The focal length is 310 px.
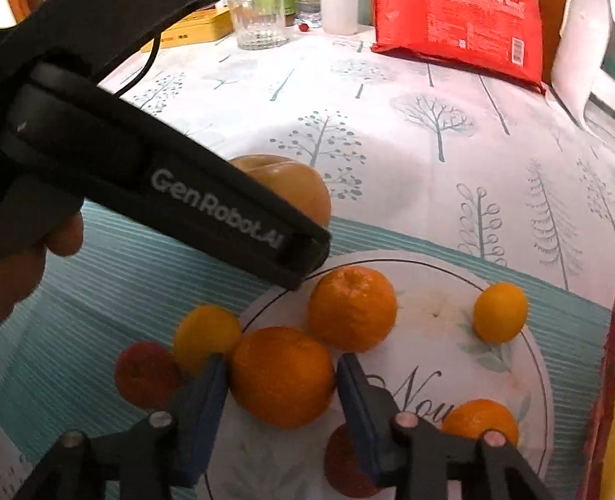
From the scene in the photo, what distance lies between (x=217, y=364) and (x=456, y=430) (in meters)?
0.102

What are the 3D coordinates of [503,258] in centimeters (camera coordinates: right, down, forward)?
(13.3, 0.2, 17.8)

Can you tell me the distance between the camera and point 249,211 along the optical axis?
0.071 m

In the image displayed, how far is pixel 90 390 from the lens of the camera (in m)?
0.130

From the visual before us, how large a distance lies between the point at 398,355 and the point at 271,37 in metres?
0.449

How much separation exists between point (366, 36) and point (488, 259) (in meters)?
0.440

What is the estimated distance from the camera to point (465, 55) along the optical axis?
12.89 inches

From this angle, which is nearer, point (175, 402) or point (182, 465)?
point (182, 465)

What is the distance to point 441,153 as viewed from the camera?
0.235m

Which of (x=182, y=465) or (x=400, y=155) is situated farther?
(x=400, y=155)

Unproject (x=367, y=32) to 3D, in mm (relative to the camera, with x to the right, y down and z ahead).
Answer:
(113, -386, 437)

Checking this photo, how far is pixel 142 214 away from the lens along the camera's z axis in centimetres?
5.4

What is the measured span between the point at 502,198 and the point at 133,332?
10.90 inches

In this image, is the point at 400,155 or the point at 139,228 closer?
the point at 139,228

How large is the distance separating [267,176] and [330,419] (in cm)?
11.6

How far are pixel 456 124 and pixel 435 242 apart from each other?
16.1cm

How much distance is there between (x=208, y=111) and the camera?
0.277 meters

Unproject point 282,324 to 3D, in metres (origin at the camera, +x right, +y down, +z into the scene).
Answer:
(-0.013, 0.038, 0.155)

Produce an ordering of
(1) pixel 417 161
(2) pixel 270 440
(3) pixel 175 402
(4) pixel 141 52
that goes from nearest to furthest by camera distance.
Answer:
(3) pixel 175 402
(2) pixel 270 440
(1) pixel 417 161
(4) pixel 141 52

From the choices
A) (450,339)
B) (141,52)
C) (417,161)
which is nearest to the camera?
(450,339)

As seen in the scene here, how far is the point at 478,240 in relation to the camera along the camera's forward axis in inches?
7.32

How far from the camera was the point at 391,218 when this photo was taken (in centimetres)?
19.4

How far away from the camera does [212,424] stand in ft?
0.261
